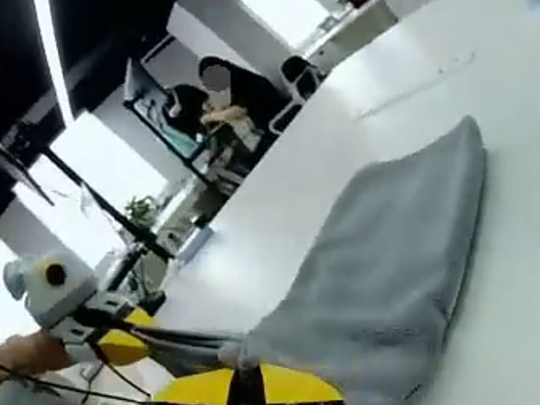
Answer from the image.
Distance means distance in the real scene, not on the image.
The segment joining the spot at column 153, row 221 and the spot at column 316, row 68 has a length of 2.250 metres.
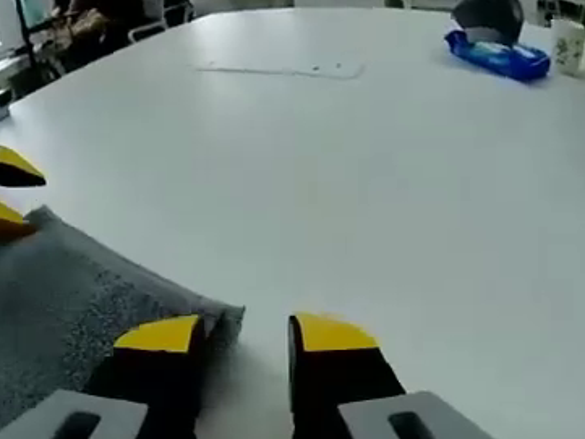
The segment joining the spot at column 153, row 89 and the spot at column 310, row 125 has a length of 0.291 metres.
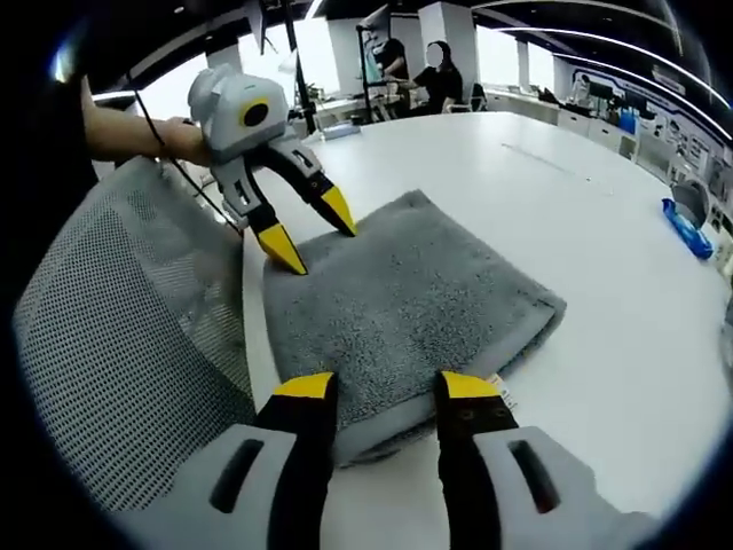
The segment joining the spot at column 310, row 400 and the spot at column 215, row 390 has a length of 0.108 metres.
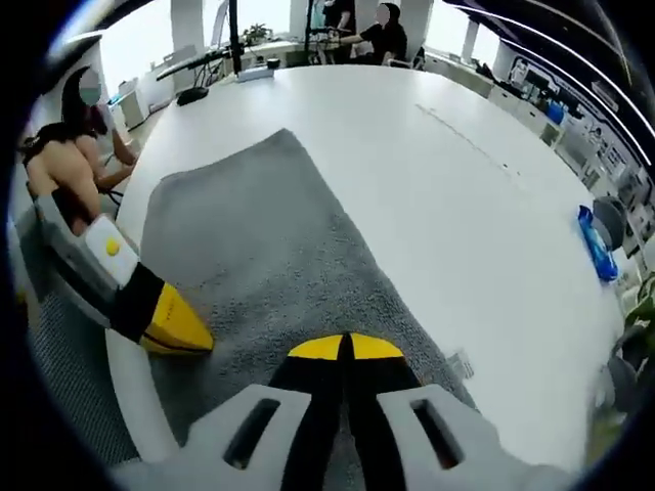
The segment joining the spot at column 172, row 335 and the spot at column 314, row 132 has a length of 0.276 metres.
